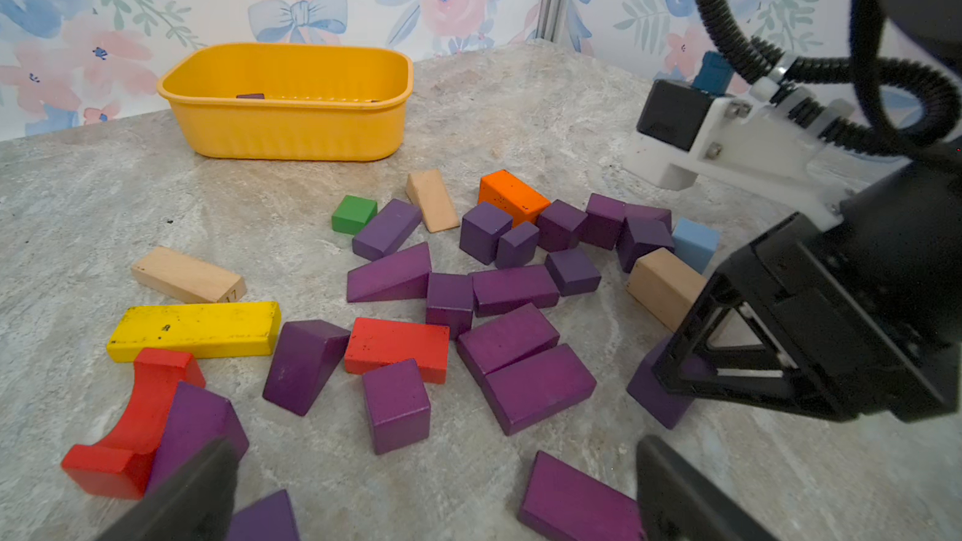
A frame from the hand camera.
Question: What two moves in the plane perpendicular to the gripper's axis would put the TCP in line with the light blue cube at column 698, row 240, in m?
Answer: right 0.197 m, down 0.068 m

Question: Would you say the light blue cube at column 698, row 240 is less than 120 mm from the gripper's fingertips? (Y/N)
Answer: N

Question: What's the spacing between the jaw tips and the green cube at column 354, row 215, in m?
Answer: roughly 0.257 m

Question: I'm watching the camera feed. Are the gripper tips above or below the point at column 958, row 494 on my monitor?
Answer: above

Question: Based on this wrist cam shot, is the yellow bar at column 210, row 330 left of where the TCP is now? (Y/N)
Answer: Y

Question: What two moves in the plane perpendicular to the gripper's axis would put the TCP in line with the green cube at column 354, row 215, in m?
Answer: left 0.068 m, down 0.063 m

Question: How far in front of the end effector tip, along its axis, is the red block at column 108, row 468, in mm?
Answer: roughly 50 mm

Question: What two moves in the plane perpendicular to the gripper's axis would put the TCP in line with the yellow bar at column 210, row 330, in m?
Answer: left 0.136 m, down 0.080 m

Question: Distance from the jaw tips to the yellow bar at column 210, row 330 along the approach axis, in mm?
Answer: roughly 130 mm

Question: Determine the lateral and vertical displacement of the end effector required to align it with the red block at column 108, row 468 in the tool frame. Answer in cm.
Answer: left 14.1 cm, down 8.1 cm

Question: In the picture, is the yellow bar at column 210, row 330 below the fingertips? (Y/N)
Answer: N

